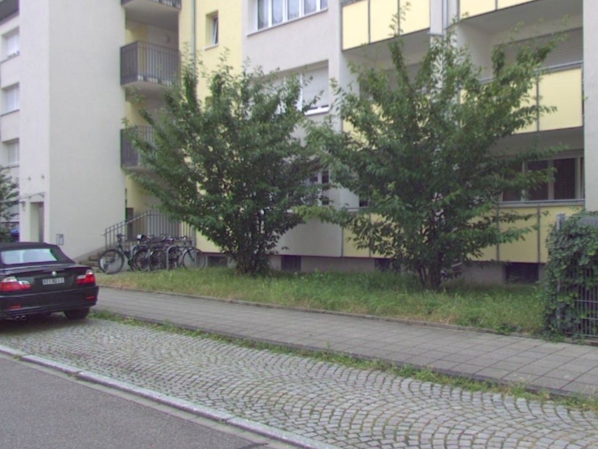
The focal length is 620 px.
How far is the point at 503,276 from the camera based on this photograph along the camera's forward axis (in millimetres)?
13480

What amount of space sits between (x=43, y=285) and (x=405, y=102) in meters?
6.37

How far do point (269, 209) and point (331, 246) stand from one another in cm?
271

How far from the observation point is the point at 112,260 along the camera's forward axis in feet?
61.5

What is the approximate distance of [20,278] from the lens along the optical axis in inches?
387

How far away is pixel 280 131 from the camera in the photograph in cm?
1472

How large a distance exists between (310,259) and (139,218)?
19.6 ft

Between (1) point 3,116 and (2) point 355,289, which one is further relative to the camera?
(1) point 3,116

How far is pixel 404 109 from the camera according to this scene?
9691mm

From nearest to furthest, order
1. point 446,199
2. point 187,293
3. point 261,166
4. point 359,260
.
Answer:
1. point 446,199
2. point 187,293
3. point 261,166
4. point 359,260

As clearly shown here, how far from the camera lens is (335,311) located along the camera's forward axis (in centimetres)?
1019

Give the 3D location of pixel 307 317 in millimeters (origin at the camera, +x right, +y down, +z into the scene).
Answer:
(164, 1441, 9872)

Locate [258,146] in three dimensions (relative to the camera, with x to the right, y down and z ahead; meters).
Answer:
(-0.84, -1.62, 13.40)

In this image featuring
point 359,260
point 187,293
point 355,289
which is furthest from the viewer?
point 359,260

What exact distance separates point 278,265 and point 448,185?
9458 millimetres

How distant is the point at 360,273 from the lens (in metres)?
14.1

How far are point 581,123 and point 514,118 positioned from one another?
87.2 inches

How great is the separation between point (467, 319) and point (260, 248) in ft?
25.3

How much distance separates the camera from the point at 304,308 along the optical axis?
10.6m

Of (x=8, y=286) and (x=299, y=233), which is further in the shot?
(x=299, y=233)

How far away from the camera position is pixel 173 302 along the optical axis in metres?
12.3

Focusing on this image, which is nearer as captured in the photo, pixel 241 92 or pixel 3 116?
pixel 241 92

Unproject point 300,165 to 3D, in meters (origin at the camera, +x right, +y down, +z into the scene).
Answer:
(0.08, -1.45, 15.53)
